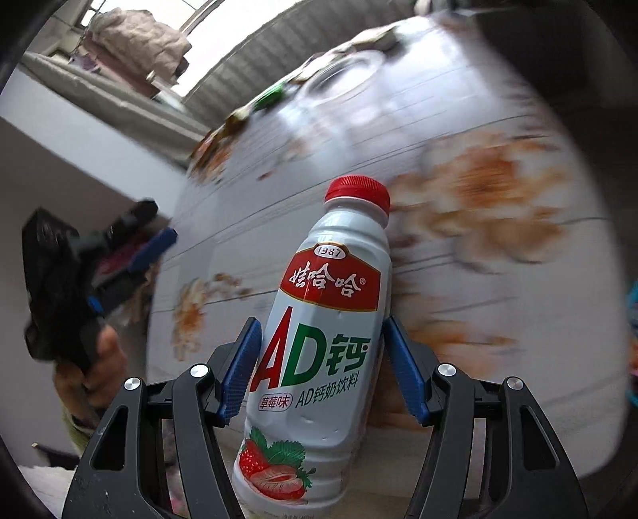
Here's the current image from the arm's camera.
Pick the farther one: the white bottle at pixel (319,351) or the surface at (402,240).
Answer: Farther: the surface at (402,240)
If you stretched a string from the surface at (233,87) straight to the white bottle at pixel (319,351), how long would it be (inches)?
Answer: It comes to 89.8 in.
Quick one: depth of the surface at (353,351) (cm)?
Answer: It's about 9.9 cm away.
